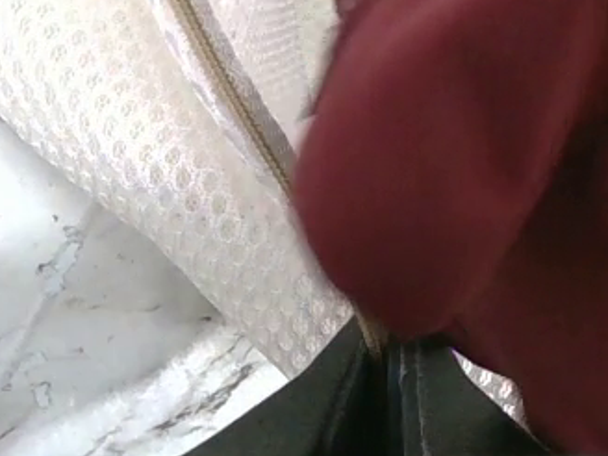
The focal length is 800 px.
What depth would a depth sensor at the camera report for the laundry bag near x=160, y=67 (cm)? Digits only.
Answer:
16.4
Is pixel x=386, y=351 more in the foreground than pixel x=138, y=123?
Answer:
yes
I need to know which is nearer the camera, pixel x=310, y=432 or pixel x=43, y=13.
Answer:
pixel x=310, y=432
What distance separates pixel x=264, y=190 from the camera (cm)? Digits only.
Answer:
15.5
